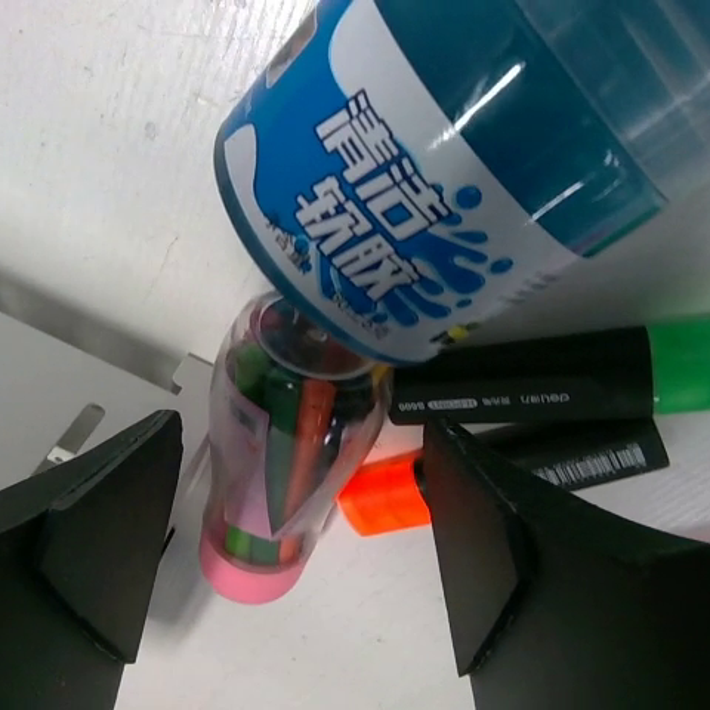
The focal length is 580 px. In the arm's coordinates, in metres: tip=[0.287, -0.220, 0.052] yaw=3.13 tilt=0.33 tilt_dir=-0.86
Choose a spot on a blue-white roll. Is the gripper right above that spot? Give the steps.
Blue-white roll: pixel (450, 194)
Spot straight below the gripper: (299, 425)
Error right in the image ≈ 0.031 m
Error up in the image ≈ 0.072 m
Image right, in the arm's axes = (cos(yaw), sin(yaw)) = (cos(3.13), sin(3.13)) = (-1.000, 0.012)
Image up, in the arm's axes = (-sin(yaw), cos(yaw)) = (-0.012, -1.000)
Move = error right × image right + error up × image up = 0.031 × (-1.000, 0.012) + 0.072 × (-0.012, -1.000) = (-0.032, -0.072) m
Goal = tip + move = (0.287, -0.220) + (-0.032, -0.072) = (0.255, -0.292) m
Length of the move = √((-0.032)² + (-0.072)²) = 0.079 m
Lined up (within 0.02 m)? 0.079 ≥ 0.02, so no
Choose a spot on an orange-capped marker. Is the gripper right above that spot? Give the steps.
Orange-capped marker: pixel (391, 496)
Spot straight below the gripper: (299, 425)
Error right in the image ≈ 0.024 m
Error up in the image ≈ -0.057 m
Image right, in the arm's axes = (cos(yaw), sin(yaw)) = (cos(3.13), sin(3.13)) = (-1.000, 0.012)
Image up, in the arm's axes = (-sin(yaw), cos(yaw)) = (-0.012, -1.000)
Move = error right × image right + error up × image up = 0.024 × (-1.000, 0.012) + (-0.057) × (-0.012, -1.000) = (-0.023, 0.057) m
Goal = tip + move = (0.287, -0.220) + (-0.023, 0.057) = (0.264, -0.163) m
Length of the move = √((-0.023)² + 0.057²) = 0.061 m
Lined up (within 0.02 m)? 0.061 ≥ 0.02, so no
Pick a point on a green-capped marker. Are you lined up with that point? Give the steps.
Green-capped marker: pixel (598, 377)
Spot straight below the gripper: (299, 425)
Error right in the image ≈ 0.074 m
Error up in the image ≈ 0.009 m
Image right, in the arm's axes = (cos(yaw), sin(yaw)) = (cos(3.13), sin(3.13)) = (-1.000, 0.012)
Image up, in the arm's axes = (-sin(yaw), cos(yaw)) = (-0.012, -1.000)
Move = error right × image right + error up × image up = 0.074 × (-1.000, 0.012) + 0.009 × (-0.012, -1.000) = (-0.074, -0.008) m
Goal = tip + move = (0.287, -0.220) + (-0.074, -0.008) = (0.213, -0.228) m
Length of the move = √((-0.074)² + (-0.008)²) = 0.074 m
Lined up (within 0.02 m)? 0.074 ≥ 0.02, so no
